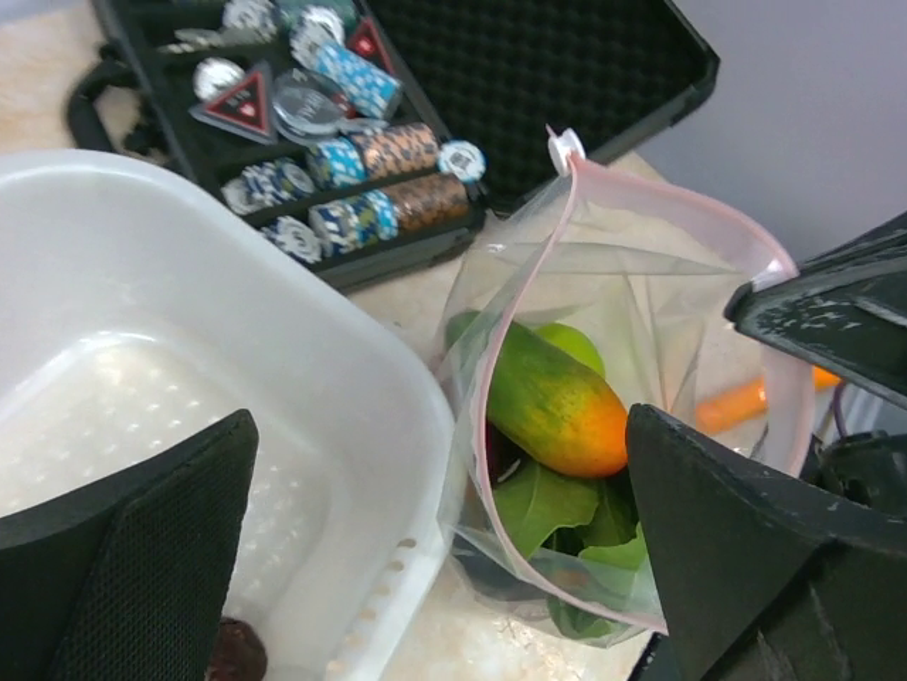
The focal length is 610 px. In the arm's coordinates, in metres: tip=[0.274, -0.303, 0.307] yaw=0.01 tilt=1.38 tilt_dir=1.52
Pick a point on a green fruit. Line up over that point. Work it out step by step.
Green fruit: pixel (557, 332)
Where the gripper would land: (307, 578)
Gap right in the image ≈ 0.106 m
Gap up in the image ≈ 0.112 m
Image right, in the arm's axes = (cos(yaw), sin(yaw)) = (cos(0.01), sin(0.01)) = (1.000, 0.010)
Image up, in the arm's axes = (-sin(yaw), cos(yaw)) = (-0.010, 1.000)
Move = gap right × image right + gap up × image up = 0.106 × (1.000, 0.010) + 0.112 × (-0.010, 1.000) = (0.105, 0.113) m
Goal = tip + move = (0.274, -0.303) + (0.105, 0.113) = (0.379, -0.190) m
Distance to move = √(0.105² + 0.113²) = 0.154 m
Lined up before the move (within 0.02 m)? 0.154 ≥ 0.02, so no
